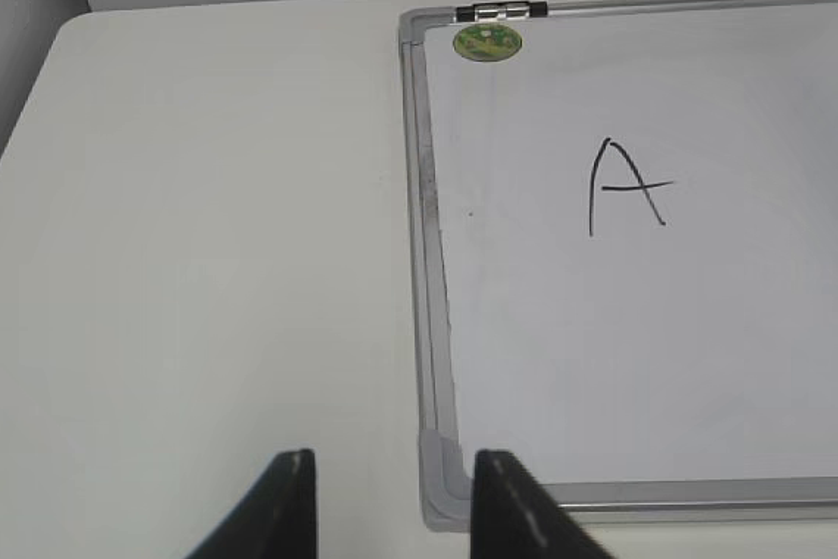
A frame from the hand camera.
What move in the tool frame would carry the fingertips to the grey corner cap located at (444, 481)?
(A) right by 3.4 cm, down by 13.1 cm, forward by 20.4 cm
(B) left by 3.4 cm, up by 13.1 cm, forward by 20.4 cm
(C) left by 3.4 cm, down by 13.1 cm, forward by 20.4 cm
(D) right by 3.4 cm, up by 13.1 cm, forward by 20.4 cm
(A)

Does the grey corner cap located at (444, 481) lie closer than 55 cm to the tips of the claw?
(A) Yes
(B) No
(A)

